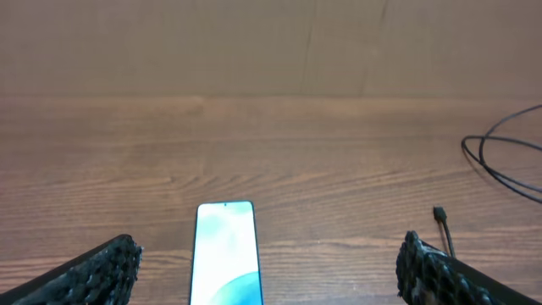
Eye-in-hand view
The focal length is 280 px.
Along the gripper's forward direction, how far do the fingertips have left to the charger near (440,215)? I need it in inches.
The charger near (440,215): 9.2 in.
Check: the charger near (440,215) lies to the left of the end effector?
nope
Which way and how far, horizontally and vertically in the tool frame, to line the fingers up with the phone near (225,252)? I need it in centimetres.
In the gripper's frame, pointing the fingers straight at the phone near (225,252) calls for a shift of 5.3 cm to the left and 17.1 cm down.
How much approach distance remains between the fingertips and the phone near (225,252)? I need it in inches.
Close to 6.4 in.
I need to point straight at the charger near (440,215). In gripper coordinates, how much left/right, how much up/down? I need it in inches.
The gripper should go 9.3 in to the right and 6.9 in down.
